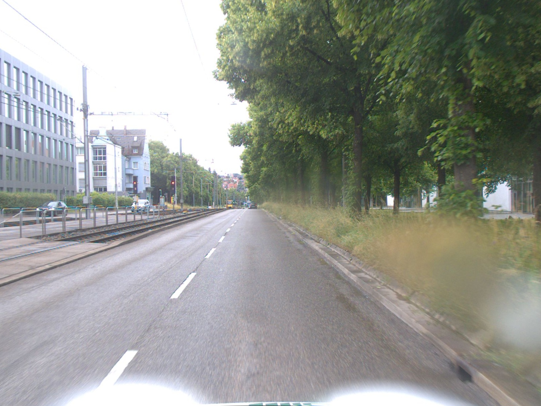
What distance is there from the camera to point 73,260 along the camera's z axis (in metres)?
13.0

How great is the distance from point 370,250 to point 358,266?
1.65 feet

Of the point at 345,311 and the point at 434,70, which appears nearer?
the point at 345,311

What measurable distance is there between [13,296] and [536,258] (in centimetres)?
736

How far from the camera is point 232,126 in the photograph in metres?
39.3

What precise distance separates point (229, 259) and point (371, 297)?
6168mm

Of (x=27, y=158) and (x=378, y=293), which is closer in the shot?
(x=378, y=293)

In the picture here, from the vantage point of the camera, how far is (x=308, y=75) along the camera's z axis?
19.7 meters

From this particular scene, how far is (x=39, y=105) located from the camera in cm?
7297

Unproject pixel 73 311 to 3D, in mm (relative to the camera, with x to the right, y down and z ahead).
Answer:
(-2640, 1390, 7296)

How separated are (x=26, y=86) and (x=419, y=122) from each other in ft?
199

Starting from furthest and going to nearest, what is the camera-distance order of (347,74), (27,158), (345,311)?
(27,158) → (347,74) → (345,311)

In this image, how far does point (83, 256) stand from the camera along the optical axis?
14.0 metres

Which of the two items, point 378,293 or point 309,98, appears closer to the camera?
point 378,293

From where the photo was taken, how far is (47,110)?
75970 millimetres

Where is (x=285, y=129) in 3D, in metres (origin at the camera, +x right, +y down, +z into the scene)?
(0.77, -3.48, 27.22)

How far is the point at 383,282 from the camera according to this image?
359 inches

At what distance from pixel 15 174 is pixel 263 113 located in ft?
156

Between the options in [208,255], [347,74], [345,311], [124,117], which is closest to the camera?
[345,311]

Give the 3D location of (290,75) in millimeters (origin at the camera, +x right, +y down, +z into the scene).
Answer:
(733, -4465, 20064)

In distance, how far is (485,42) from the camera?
721cm

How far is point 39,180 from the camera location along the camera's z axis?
237 feet

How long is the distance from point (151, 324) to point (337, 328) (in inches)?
87.4
